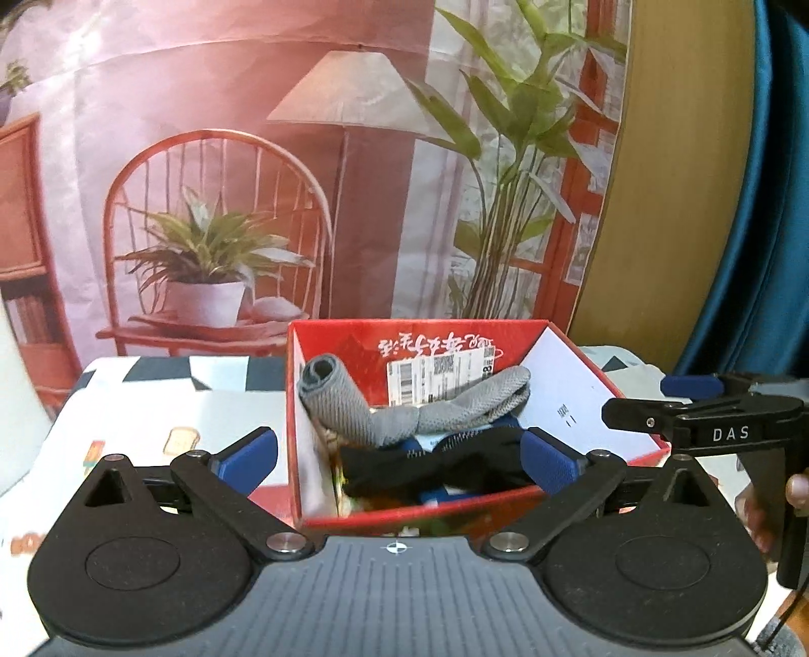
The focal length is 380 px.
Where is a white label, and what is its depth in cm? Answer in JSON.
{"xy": [440, 376], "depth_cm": 44.1}
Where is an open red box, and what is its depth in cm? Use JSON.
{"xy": [581, 364], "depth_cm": 38.0}
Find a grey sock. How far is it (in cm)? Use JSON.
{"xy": [404, 409], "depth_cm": 37.5}
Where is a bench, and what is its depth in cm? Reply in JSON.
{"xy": [151, 405], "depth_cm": 41.0}
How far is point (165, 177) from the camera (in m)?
0.472
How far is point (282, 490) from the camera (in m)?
0.343
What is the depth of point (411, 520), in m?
0.202
